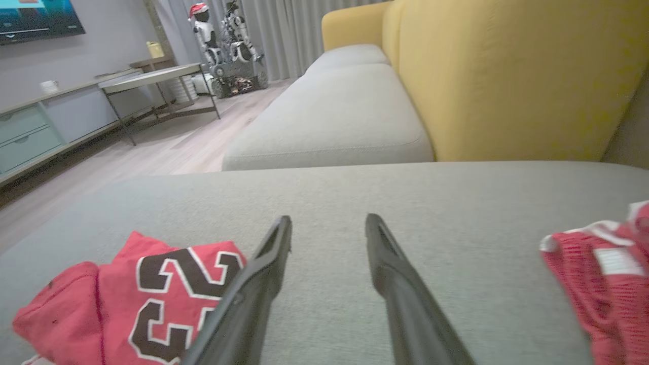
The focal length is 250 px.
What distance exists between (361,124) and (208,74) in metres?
3.319

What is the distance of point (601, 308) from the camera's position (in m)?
0.165

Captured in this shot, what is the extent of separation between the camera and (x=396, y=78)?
3.569 feet

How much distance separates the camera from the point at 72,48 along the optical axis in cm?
198.7

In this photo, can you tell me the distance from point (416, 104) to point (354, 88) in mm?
247

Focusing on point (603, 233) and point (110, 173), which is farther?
point (110, 173)

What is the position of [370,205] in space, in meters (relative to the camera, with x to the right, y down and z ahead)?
(0.058, 0.004, 0.320)

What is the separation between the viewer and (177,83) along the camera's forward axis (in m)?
2.820

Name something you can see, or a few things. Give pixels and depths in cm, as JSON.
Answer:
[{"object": "garment", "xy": [151, 288], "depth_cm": 18.7}]

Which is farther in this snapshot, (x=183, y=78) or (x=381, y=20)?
(x=183, y=78)

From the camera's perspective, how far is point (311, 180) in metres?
0.408

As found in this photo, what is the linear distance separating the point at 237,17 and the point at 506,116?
3.442 metres

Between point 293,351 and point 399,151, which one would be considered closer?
point 293,351

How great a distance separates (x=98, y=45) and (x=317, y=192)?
122.06 inches

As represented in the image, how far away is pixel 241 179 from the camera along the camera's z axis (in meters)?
0.451

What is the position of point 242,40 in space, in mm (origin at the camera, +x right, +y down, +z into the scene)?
(-994, -1964, 2971)

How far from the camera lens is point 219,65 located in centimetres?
301.3

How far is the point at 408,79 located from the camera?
3.182ft
